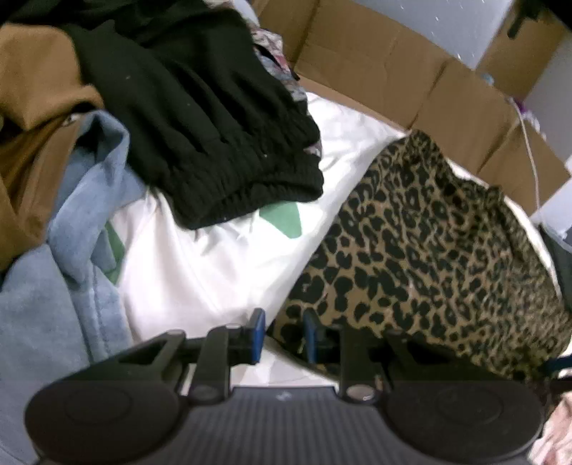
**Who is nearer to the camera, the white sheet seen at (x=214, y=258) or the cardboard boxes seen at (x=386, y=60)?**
The white sheet.

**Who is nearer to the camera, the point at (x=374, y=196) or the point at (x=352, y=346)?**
The point at (x=352, y=346).

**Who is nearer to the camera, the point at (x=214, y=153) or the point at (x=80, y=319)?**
The point at (x=80, y=319).

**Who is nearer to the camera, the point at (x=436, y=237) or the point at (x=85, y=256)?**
The point at (x=85, y=256).

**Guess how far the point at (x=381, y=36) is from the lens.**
399 mm.

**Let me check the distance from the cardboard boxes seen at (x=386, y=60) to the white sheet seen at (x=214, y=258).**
552 mm.

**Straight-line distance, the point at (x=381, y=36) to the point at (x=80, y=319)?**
640 mm.

